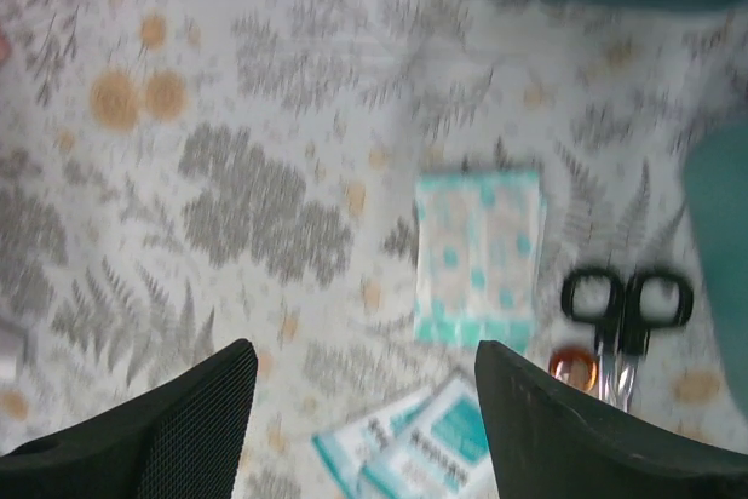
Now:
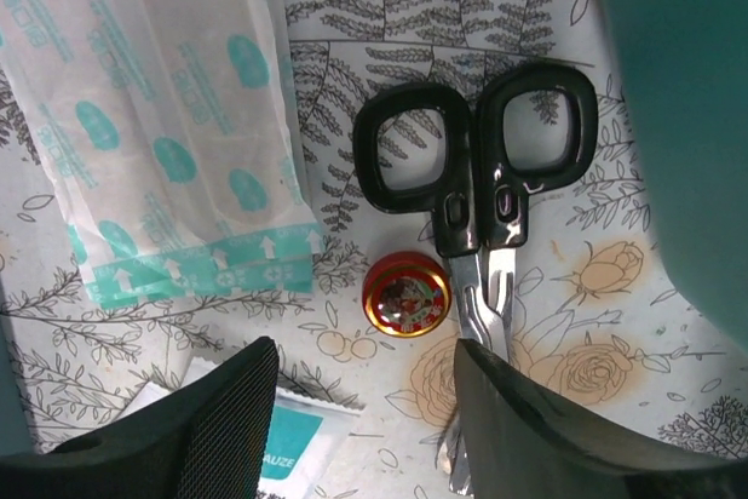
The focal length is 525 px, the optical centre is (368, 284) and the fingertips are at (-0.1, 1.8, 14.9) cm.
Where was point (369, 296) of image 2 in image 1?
[553, 364]
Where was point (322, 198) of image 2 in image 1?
[540, 310]
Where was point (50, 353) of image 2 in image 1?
[378, 355]
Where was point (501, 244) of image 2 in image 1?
[631, 353]
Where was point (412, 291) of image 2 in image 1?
[577, 366]
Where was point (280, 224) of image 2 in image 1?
[516, 318]
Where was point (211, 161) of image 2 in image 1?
[492, 283]
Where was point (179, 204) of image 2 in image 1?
[473, 298]
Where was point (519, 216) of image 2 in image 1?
[645, 342]
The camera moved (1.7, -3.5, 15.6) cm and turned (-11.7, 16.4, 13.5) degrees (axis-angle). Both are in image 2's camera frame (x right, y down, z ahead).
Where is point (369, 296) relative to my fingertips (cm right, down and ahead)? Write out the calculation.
Same point in image 1: (553, 364)
Lens distortion: small
Corrected for the turn = (553, 364) rotated by (11.7, -16.4, -13.5) degrees = (396, 229)
Disparity in y = 229 - 296 = -67 px
Pixels from centre = 229 - 284 = -55 px
Depth = (focal length × move down - pixels from centre × move ahead) / disparity = (525 × (-3.5) - (-55) × 15.6) / (-67) = (-1837.5 - (-858)) / (-67) = -979.5 / (-67) = 14.6 cm
Right of the camera = (x - centre x) × depth / focal length = (369 - 368) × 14.6 / 525 = 0.0 cm
Down from the camera = (y - centre y) × depth / focal length = (296 - 284) × 14.6 / 525 = 0.3 cm
From the fingertips = (right, down, depth) - fingertips = (0.0, 0.3, 14.6) - (-0.1, 1.8, 14.9) = (0.1, -1.5, -0.3) cm
Between the fingers? maybe
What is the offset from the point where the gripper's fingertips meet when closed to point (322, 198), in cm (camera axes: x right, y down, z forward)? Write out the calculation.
Same point in image 1: (540, 310)
Lens distortion: small
Corrected for the turn = (540, 310) rotated by (11.7, -16.4, -13.5) degrees = (375, 181)
Disparity in x = 375 - 322 = 53 px
Pixels from centre = 375 - 368 = 7 px
Depth = (focal length × move right - pixels from centre × move ahead) / disparity = (525 × 1.7 - 7 × 15.6) / 53 = (892.5 - 109.2) / 53 = 783.3 / 53 = 14.8 cm
Right of the camera = (x - centre x) × depth / focal length = (322 - 368) × 14.8 / 525 = -1.3 cm
Down from the camera = (y - centre y) × depth / focal length = (198 - 284) × 14.8 / 525 = -2.4 cm
From the fingertips = (right, down, depth) - fingertips = (-1.3, -2.4, 14.8) - (-0.1, 1.8, 14.9) = (-1.2, -4.2, -0.1) cm
Between the fingers? no
